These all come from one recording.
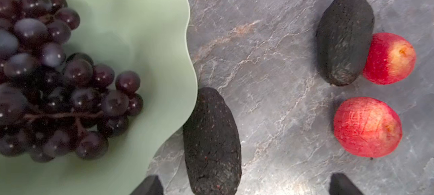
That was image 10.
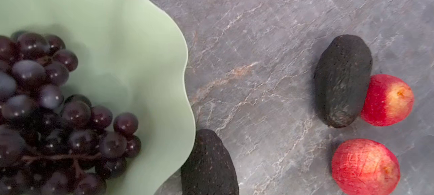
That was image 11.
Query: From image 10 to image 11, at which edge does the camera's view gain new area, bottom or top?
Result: top
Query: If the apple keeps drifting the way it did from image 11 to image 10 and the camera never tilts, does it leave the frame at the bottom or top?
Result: top
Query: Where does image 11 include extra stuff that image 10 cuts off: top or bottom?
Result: top
